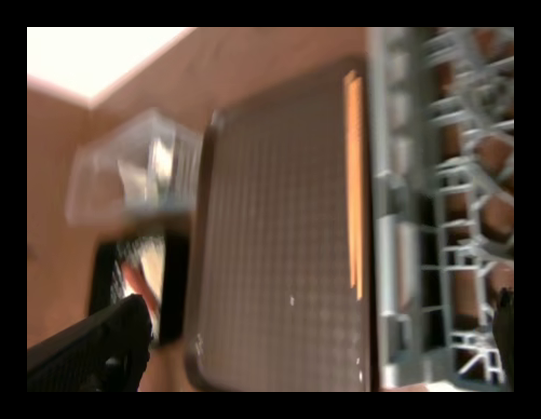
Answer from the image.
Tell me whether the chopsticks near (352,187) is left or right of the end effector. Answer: right
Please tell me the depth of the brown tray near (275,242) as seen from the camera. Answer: 43.7 centimetres
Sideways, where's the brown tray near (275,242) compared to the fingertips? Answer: left by 5.0 centimetres
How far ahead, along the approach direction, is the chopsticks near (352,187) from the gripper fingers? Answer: 27.7 centimetres
